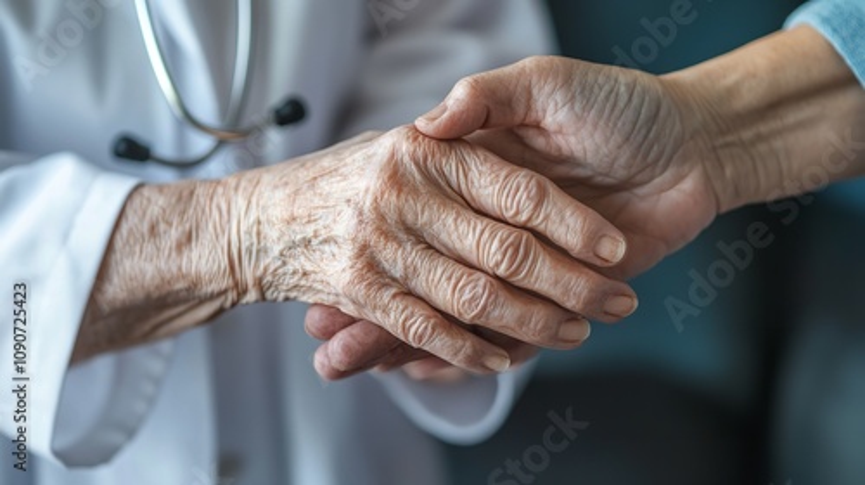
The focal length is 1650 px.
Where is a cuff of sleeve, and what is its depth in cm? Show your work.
Location: (64, 276)
Endpoints: (37, 452), (82, 161)
Size in the image = sqrt((82 - 37)^2 + (452 - 161)^2) = 294 px
True size ≈ 13.5 cm
Distance from the camera = focal length * true size / size in the image = 1650 * 13.5 / 294 = 75.8 cm
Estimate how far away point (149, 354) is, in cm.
80.8
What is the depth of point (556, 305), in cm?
74.9
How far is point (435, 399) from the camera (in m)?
0.885
